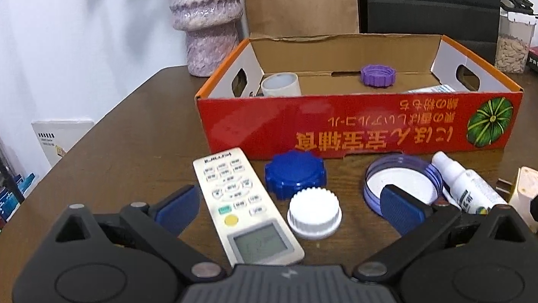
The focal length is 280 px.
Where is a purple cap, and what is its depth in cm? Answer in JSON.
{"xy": [379, 76], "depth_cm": 39.7}
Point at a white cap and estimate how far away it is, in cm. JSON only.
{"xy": [451, 169], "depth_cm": 20.8}
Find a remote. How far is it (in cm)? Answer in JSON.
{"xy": [253, 231], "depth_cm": 18.5}
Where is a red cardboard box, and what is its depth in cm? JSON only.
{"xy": [339, 116], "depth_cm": 24.5}
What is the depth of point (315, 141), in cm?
26.2
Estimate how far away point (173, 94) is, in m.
0.46
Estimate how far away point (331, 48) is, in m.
0.45
